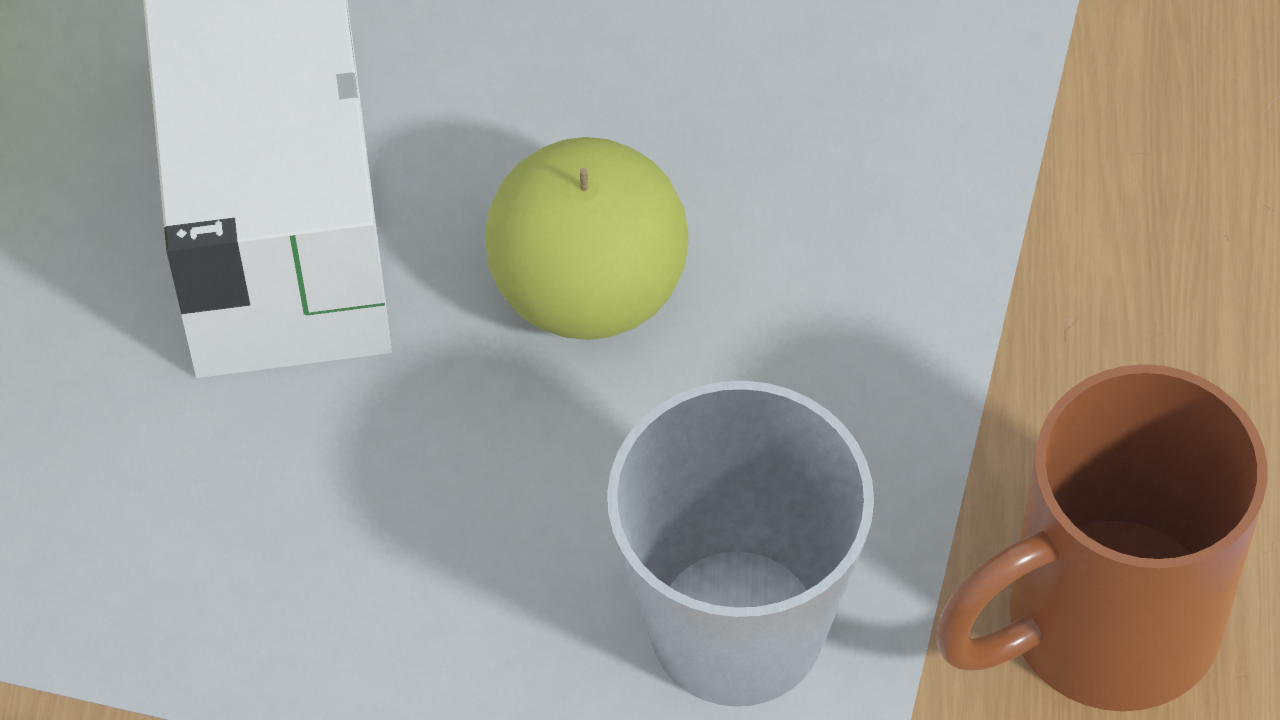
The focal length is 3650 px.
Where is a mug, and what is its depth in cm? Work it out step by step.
Location: (1132, 497)
Opposite edges: (1026, 506), (1242, 569)
Apparent size = sqrt((1242 - 1026)**2 + (569 - 506)**2) = 225 px
Real size ~ 6.7 cm
Depth = focal length * real size / apparent size = 3650 * 6.7 / 225 = 108.7 cm
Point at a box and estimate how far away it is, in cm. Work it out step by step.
Location: (265, 182)
Opposite edges: (161, 190), (367, 164)
Apparent size = sqrt((367 - 161)**2 + (190 - 164)**2) = 208 px
Real size ~ 6.6 cm
Depth = focal length * real size / apparent size = 3650 * 6.6 / 208 = 115.8 cm
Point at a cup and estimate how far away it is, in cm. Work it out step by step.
Location: (739, 534)
Opposite edges: (629, 579), (873, 495)
Apparent size = sqrt((873 - 629)**2 + (579 - 495)**2) = 258 px
Real size ~ 7.7 cm
Depth = focal length * real size / apparent size = 3650 * 7.7 / 258 = 108.9 cm
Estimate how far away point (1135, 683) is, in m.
1.135
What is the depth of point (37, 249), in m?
1.243
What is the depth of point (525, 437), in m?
1.204
